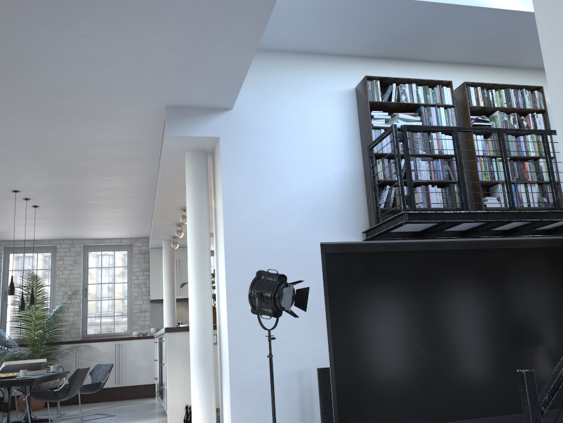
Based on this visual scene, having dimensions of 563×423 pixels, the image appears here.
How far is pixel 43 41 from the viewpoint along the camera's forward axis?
4.35 meters

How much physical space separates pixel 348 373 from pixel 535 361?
217 cm

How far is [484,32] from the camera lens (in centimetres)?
598

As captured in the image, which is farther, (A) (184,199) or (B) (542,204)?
(A) (184,199)

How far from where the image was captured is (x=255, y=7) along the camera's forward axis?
4055 mm

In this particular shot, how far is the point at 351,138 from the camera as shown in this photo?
20.0ft

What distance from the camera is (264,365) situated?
5334 mm

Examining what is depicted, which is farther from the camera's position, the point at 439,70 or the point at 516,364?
the point at 439,70

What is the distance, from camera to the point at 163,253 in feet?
36.8

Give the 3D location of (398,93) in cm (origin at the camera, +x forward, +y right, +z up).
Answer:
(609, 127, 127)

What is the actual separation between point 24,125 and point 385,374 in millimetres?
4501

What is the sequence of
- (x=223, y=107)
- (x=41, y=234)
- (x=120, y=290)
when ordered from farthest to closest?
(x=120, y=290), (x=41, y=234), (x=223, y=107)

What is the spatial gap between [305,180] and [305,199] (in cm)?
20

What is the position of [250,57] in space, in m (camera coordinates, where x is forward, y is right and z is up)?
(4.78, -0.26, 1.30)

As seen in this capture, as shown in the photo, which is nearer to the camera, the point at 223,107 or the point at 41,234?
the point at 223,107

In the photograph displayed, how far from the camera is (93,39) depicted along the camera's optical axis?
4.36m

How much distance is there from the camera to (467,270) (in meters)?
6.21

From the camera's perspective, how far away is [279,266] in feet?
18.3

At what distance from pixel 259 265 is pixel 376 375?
1.62m

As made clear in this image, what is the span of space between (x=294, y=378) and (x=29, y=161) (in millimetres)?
4256

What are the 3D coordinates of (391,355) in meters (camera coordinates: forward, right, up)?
(5.78, 1.12, -1.46)

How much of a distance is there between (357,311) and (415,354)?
75 cm

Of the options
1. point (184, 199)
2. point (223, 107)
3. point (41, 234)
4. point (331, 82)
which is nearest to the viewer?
point (223, 107)
